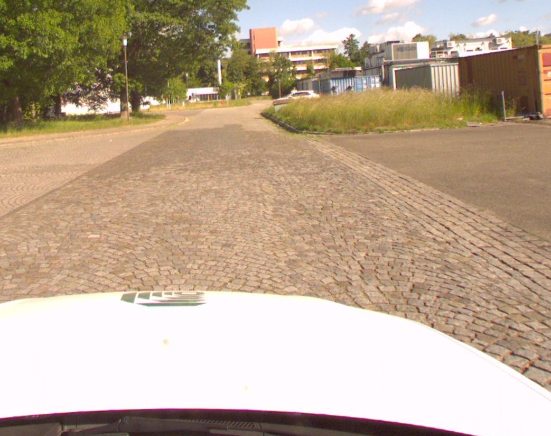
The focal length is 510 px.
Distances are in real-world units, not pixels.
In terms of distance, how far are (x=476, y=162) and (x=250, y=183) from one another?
441cm

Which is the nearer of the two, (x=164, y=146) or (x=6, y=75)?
(x=164, y=146)

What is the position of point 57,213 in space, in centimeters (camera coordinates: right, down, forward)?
(-297, 1, 670)

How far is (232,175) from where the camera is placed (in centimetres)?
990

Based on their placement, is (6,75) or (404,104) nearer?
(404,104)

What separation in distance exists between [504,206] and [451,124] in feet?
41.2

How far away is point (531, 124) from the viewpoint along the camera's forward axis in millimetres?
17763

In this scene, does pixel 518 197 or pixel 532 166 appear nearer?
pixel 518 197

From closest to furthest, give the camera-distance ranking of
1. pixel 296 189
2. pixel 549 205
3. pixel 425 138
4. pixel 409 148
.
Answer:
pixel 549 205 < pixel 296 189 < pixel 409 148 < pixel 425 138

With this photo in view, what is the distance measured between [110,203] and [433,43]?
5816cm

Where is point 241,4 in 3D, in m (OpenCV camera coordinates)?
(-1.95, -12.37, 29.26)

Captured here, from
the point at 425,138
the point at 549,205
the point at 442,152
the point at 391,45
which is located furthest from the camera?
the point at 391,45

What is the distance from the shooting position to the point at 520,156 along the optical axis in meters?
11.1

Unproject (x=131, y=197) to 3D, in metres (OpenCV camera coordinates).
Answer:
(-2.21, -0.26, 7.70)

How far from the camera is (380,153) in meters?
12.7

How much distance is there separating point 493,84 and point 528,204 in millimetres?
17274

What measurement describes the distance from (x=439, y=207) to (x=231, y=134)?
1380 cm

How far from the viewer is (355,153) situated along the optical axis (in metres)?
13.1

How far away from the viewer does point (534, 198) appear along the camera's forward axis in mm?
7500

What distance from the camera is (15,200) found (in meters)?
7.72

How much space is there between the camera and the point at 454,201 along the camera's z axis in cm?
748

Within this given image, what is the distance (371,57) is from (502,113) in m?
41.7

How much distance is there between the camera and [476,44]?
2267 inches
